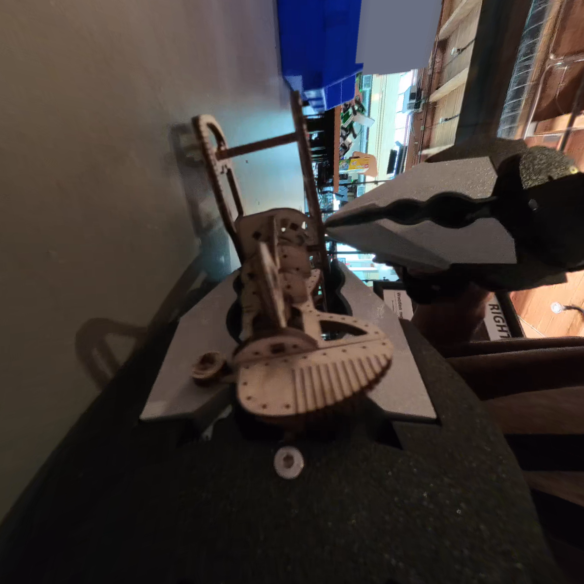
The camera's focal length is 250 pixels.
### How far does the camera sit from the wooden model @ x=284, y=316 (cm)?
The depth is 7.7 cm.

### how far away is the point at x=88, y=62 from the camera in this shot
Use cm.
Looks like 6.3 cm.

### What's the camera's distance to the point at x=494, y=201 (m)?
Approximately 0.144 m.

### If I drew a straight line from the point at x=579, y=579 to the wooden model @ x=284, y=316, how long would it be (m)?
approx 0.264 m

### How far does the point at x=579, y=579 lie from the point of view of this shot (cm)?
Maybe 15.4 cm.

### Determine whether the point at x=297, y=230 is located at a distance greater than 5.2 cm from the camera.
Yep

